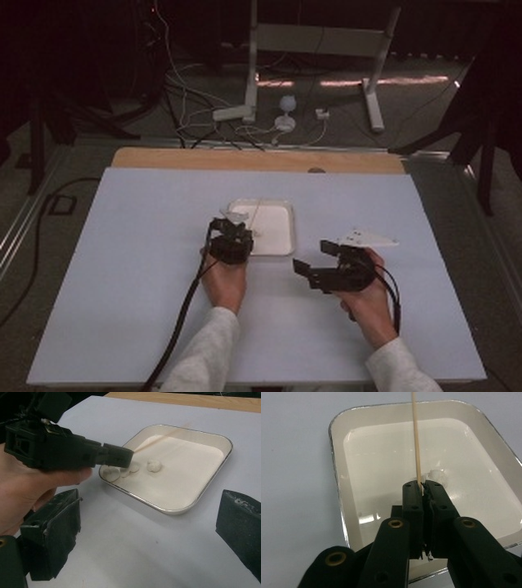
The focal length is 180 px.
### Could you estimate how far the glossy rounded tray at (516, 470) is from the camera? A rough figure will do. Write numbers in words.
one hundred forty-five millimetres

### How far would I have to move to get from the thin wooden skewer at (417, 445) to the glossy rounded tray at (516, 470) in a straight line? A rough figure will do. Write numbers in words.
ninety millimetres

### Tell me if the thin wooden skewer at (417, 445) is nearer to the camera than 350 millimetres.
yes

